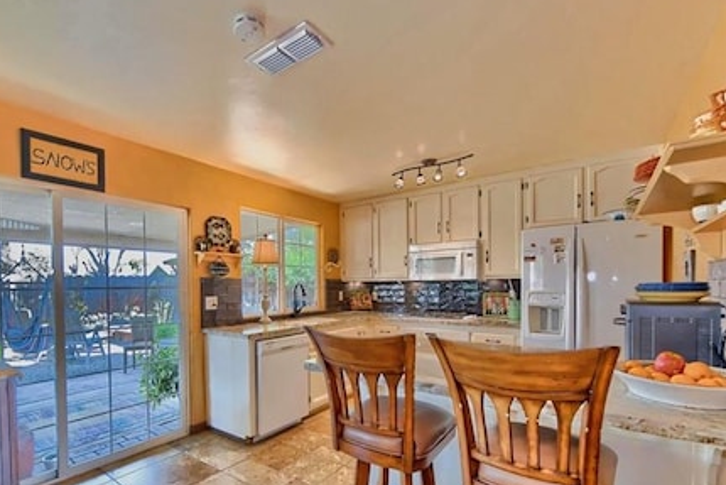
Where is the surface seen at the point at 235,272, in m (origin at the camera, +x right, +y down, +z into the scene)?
(-1.24, 0.31, 3.42)

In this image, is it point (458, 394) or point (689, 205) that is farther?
point (689, 205)

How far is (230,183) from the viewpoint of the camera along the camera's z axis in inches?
137

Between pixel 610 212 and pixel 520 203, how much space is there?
2.27ft

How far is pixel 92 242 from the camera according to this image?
8.17 feet

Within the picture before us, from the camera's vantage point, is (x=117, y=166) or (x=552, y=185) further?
(x=552, y=185)

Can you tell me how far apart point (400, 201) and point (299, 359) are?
217cm

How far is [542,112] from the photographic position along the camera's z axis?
262 cm

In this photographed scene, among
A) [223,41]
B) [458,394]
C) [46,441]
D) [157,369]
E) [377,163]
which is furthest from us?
[377,163]

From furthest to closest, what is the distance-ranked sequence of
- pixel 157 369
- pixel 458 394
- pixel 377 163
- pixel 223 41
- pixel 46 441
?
pixel 377 163 → pixel 157 369 → pixel 46 441 → pixel 223 41 → pixel 458 394

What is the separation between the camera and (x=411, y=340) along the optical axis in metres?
1.18

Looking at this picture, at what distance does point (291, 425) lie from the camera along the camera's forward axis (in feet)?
10.2

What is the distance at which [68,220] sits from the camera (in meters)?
2.37

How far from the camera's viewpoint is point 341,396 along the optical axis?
4.49 feet

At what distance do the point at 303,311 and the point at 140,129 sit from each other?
2436 millimetres

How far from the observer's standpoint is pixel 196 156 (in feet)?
10.2

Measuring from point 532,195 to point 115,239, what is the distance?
3602 mm

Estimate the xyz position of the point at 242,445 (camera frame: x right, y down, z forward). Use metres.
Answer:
(-0.98, 1.64, 2.72)

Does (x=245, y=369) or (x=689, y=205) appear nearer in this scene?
(x=689, y=205)

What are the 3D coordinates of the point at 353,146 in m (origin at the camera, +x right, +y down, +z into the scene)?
(-0.11, -0.71, 3.01)

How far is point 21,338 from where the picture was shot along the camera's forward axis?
6.80ft

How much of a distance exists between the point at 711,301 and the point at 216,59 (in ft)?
7.73

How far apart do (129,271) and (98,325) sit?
1.50ft
